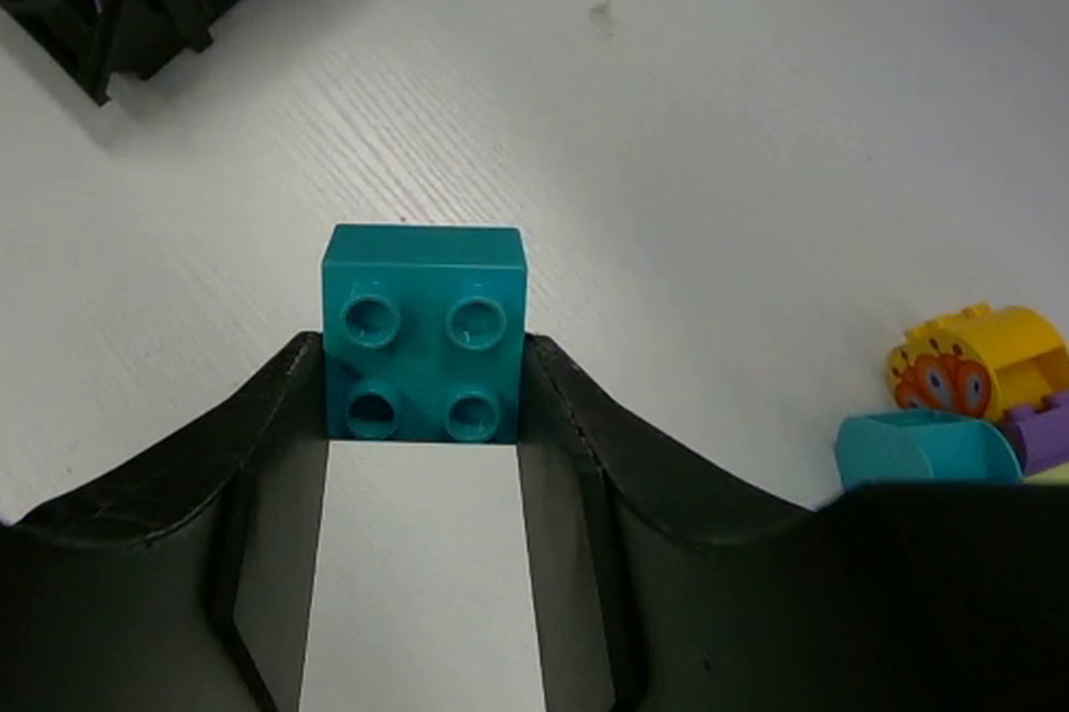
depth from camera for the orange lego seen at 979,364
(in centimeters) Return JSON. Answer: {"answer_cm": 30}
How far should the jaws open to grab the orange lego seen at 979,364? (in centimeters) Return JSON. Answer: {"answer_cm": 4}
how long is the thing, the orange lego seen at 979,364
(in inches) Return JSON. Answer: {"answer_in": 3}
